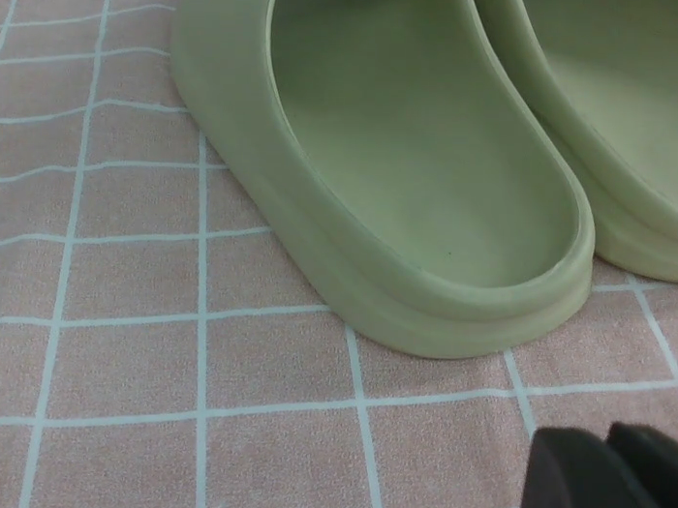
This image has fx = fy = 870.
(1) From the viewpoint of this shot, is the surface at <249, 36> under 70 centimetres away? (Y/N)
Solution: Y
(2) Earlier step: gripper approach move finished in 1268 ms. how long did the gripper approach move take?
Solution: The approach move took 1268 ms.
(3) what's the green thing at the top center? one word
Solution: Shoe
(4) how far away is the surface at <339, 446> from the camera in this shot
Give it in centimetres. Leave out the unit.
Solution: 26
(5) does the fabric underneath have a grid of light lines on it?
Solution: Yes, pale grid lines.
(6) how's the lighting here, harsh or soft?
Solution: The lighting is soft and a bit dim, with no harsh shadows.
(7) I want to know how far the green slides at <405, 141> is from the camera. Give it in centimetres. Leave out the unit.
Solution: 33
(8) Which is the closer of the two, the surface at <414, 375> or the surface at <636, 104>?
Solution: surface at <414, 375>
